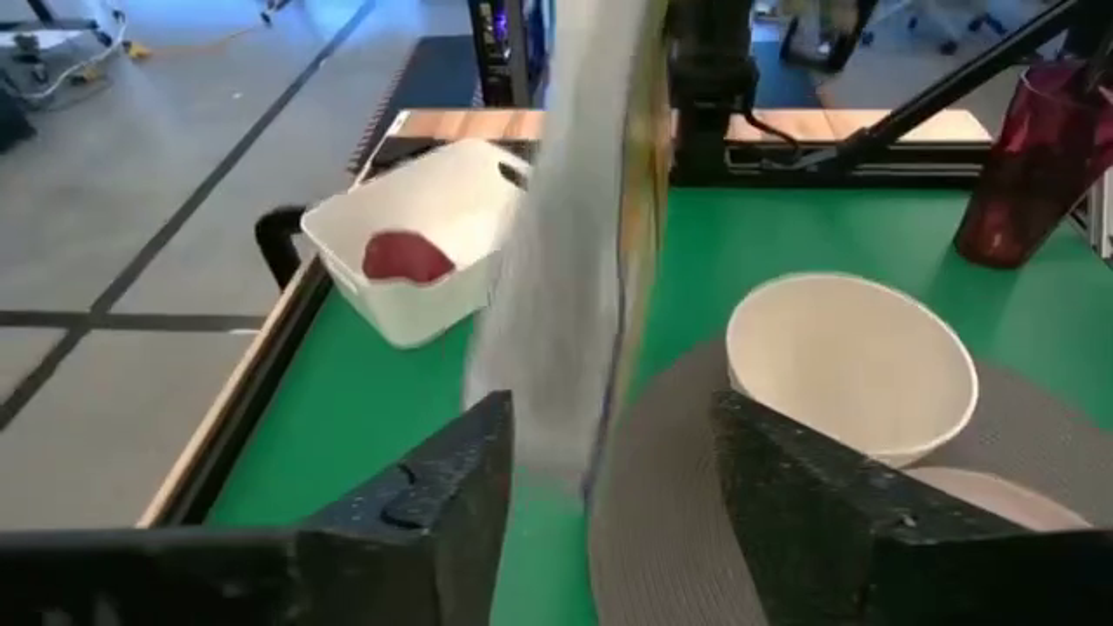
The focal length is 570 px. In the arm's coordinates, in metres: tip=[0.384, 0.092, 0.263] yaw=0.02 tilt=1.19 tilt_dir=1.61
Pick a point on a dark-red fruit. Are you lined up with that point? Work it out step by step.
Dark-red fruit: at (406, 258)
Where the gripper would land if lowered straight down: below the picture
Offset right in the picture ≈ -0.150 m
Offset up in the picture ≈ 0.311 m
Picture right, in the arm's axes = (cos(yaw), sin(yaw)) = (cos(0.02), sin(0.02)) = (1.000, 0.020)
Picture up, in the arm's axes = (-sin(yaw), cos(yaw)) = (-0.020, 1.000)
Move = offset right * picture right + offset up * picture up = -0.150 * (1.000, 0.020) + 0.311 * (-0.020, 1.000) = (-0.156, 0.308) m
Target = tip + move = (0.384, 0.092) + (-0.156, 0.308) = (0.228, 0.400) m
Length of the move = sqrt((-0.156)^2 + 0.308^2) = 0.345 m
Lined up (within 0.02 m)? 0.345 >= 0.02, so no
